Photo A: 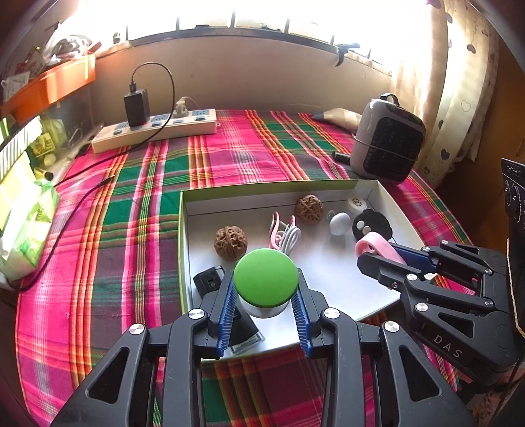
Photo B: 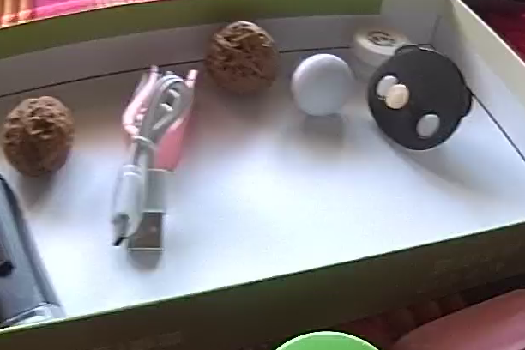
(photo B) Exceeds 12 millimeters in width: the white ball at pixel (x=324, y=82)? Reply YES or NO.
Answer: YES
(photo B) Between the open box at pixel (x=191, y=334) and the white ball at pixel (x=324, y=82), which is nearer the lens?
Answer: It looks like the open box is nearer.
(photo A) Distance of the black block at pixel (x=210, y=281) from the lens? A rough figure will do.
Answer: Roughly 141 millimeters from the viewpoint.
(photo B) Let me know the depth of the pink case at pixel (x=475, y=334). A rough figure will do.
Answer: 141 millimeters.
